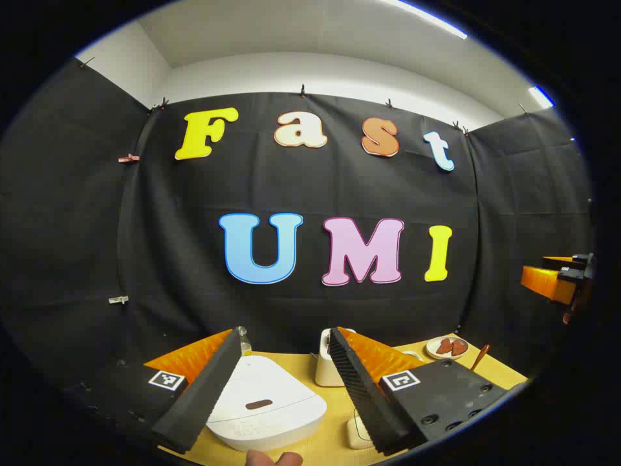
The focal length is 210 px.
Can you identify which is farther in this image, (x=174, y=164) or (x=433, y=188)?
(x=433, y=188)

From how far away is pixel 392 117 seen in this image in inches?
34.92

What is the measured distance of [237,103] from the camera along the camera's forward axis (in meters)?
0.799

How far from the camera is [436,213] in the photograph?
89.7 centimetres

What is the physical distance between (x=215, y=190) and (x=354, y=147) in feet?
2.140

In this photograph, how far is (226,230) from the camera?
29.72 inches

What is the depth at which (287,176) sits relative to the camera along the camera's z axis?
80.9cm

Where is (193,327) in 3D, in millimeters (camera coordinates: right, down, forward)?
(-487, 464, 700)

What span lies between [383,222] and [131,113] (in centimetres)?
140.5

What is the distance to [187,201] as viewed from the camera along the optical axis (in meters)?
0.736

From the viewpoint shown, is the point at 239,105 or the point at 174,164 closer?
the point at 174,164

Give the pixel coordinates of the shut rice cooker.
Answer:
[264, 404]

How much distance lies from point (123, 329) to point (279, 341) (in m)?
0.726

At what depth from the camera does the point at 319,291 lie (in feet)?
2.608

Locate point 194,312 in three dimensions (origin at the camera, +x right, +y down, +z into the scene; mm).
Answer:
(-474, 383, 705)

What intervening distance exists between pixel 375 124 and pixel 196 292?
1.203m

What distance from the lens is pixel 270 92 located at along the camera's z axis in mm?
829
